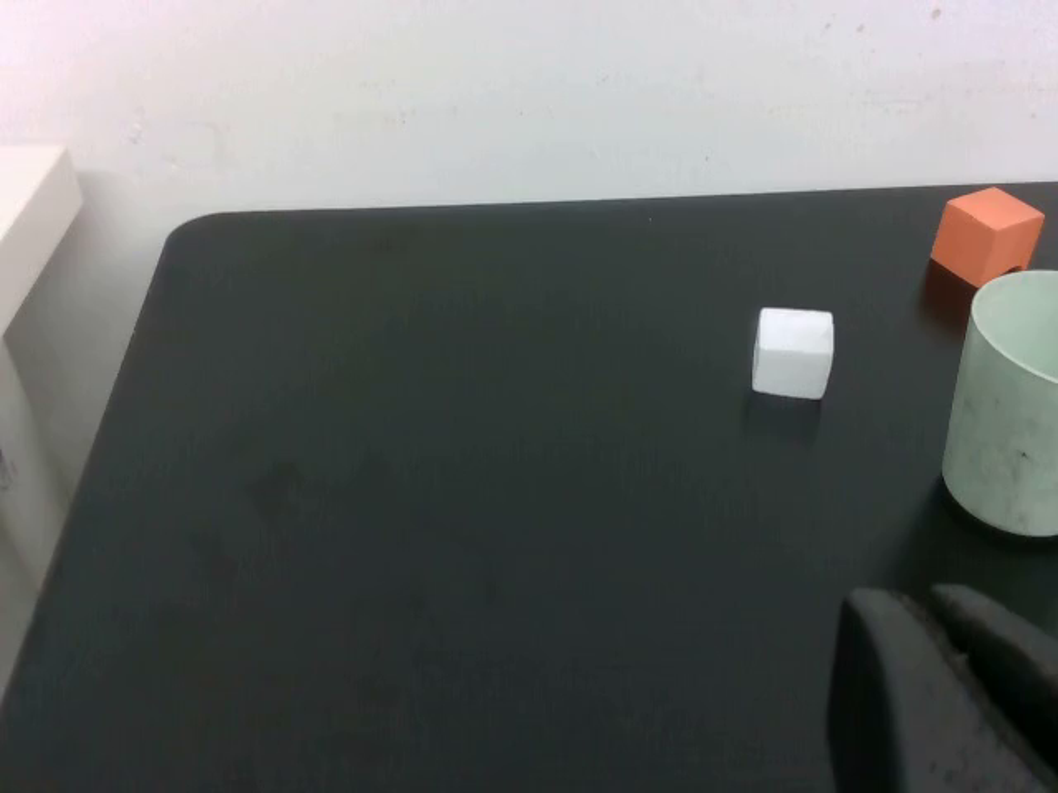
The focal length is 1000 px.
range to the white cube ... 0.463m
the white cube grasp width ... 0.034m
